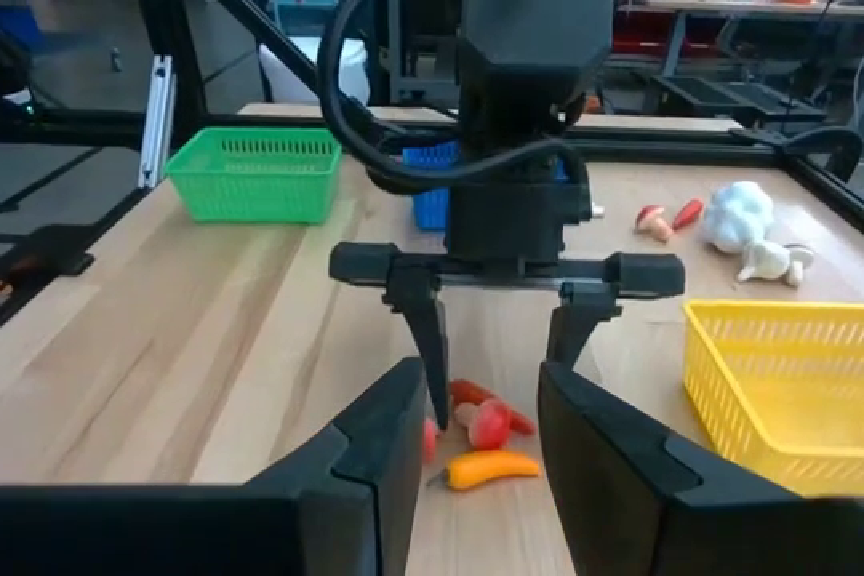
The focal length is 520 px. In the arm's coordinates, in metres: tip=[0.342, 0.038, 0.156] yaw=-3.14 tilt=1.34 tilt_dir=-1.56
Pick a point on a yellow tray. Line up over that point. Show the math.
Yellow tray: at (816, 376)
Spot straight below the gripper: below the image
Offset right in the image ≈ 0.226 m
Offset up in the image ≈ 0.166 m
Image right, in the arm's axes = (cos(yaw), sin(yaw)) = (cos(-3.14), sin(-3.14)) = (-1.000, -0.002)
Image up, in the arm's axes = (-sin(yaw), cos(yaw)) = (0.002, -1.000)
Move = offset right × image right + offset up × image up = 0.226 × (-1.000, -0.002) + 0.166 × (0.002, -1.000) = (-0.226, -0.166) m
New position = tip + move = (0.342, 0.038) + (-0.226, -0.166) = (0.116, -0.128) m
Distance to move = √((-0.226)² + (-0.166)²) = 0.280 m
Lined up to begin with (within 0.02 m)? 0.280 ≥ 0.02, so no
